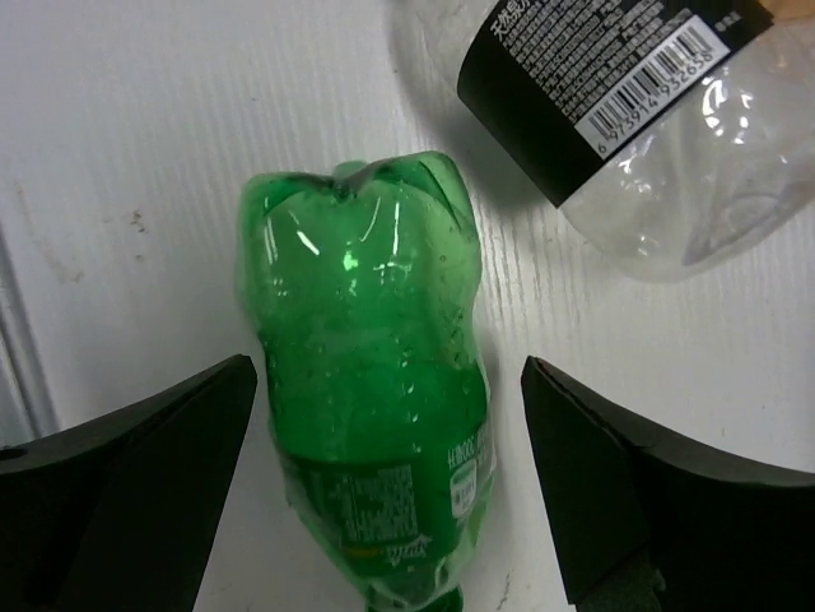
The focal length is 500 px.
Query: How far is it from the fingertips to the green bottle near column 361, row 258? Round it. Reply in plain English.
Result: The Euclidean distance from the gripper fingertips to the green bottle near column 361, row 258 is 0.05 m.
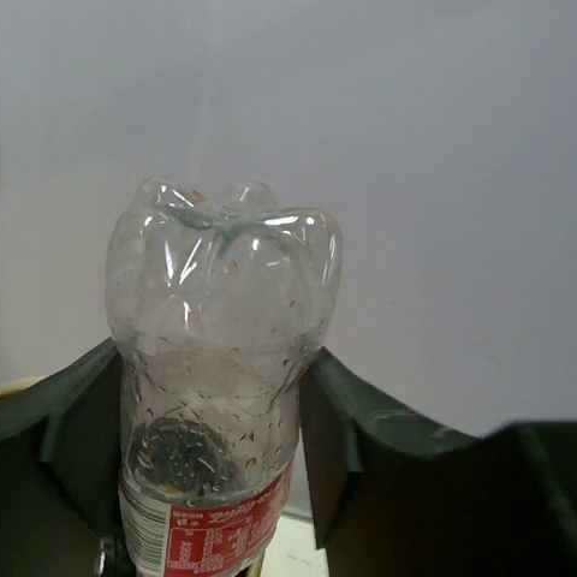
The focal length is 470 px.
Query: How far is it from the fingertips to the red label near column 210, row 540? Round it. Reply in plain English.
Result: The Euclidean distance from the gripper fingertips to the red label near column 210, row 540 is 0.06 m.
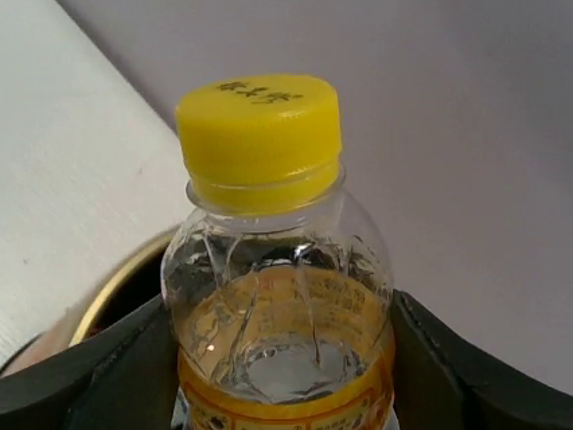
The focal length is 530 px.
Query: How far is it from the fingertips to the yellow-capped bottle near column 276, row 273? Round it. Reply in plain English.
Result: The Euclidean distance from the gripper fingertips to the yellow-capped bottle near column 276, row 273 is 0.03 m.
